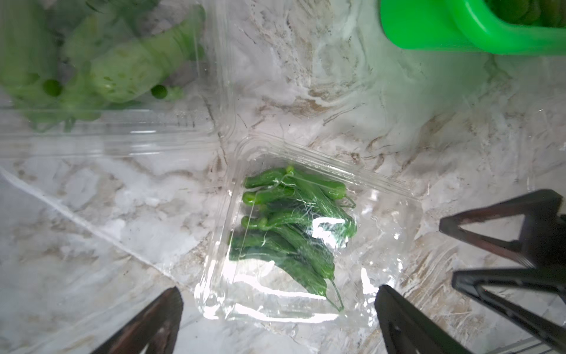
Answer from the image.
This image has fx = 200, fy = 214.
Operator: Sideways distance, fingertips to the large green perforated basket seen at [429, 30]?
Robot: right by 0.126m
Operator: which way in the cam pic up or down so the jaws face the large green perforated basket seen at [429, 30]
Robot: up
